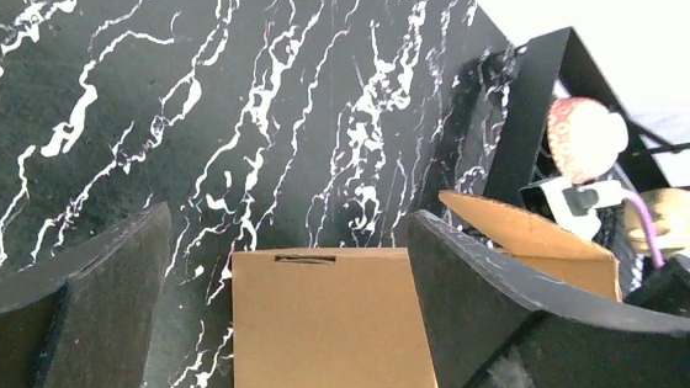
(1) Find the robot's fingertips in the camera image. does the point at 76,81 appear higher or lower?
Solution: higher
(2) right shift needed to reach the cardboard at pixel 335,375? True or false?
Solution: true
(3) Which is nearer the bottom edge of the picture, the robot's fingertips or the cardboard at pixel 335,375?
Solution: the cardboard at pixel 335,375
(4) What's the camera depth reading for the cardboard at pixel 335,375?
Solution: 25.2 cm
